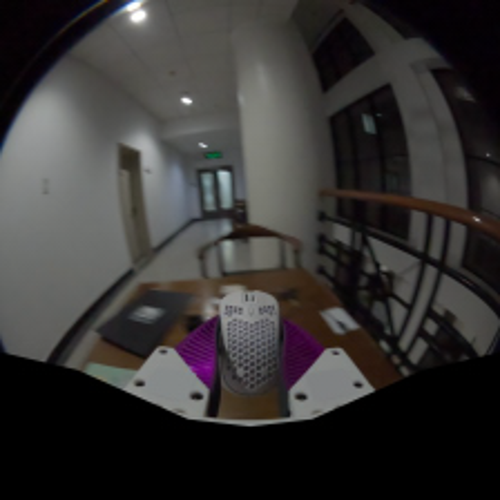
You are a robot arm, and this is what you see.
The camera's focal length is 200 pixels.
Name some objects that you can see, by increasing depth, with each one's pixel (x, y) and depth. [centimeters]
- white card: [340, 322]; 43.6 cm
- black laptop: [139, 327]; 43.9 cm
- wooden chair: [244, 233]; 143.1 cm

